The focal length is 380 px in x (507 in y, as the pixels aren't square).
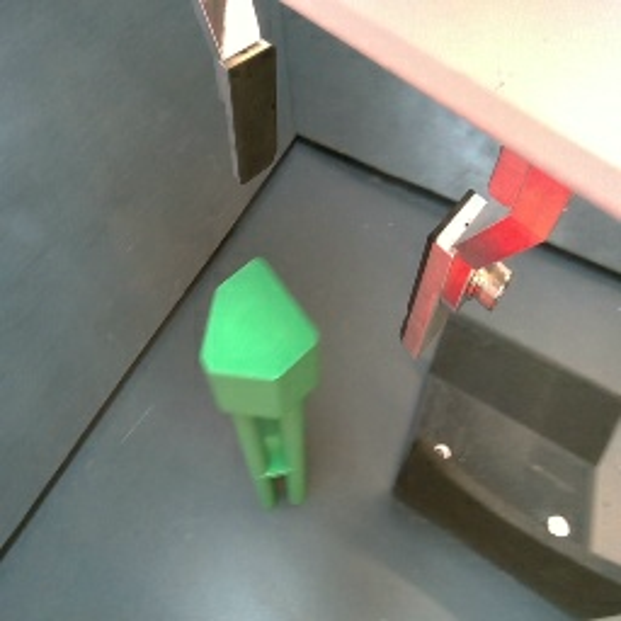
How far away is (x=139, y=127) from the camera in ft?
1.026

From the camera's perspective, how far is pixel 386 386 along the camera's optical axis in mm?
296

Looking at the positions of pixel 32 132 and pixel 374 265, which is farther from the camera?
pixel 374 265

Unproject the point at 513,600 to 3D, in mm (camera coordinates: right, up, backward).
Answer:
(129, -132, -230)

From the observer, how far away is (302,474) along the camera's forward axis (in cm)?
22.6

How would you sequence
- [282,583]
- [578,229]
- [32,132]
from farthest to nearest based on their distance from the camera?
[578,229] > [32,132] > [282,583]

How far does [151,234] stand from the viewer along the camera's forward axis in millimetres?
315

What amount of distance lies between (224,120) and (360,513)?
0.289 meters

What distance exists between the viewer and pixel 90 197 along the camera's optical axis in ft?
0.940

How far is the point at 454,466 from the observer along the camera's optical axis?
0.205 meters

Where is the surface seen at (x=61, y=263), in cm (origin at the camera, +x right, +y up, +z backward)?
(-17.4, 2.7, -27.2)

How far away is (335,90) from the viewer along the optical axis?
15.76 inches

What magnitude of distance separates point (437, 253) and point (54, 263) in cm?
26.8

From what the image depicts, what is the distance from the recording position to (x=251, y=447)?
0.189 metres

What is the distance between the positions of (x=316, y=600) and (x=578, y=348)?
0.834 feet

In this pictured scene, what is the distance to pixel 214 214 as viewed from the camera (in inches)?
13.95

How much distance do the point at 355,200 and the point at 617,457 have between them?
0.265m

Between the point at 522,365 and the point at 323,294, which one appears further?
the point at 323,294

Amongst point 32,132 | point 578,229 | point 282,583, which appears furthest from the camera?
point 578,229

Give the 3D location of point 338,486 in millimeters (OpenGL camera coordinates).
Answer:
(24, -90, -264)

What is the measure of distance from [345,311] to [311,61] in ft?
0.710

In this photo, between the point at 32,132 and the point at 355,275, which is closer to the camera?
the point at 32,132

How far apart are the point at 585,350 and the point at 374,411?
7.07 inches
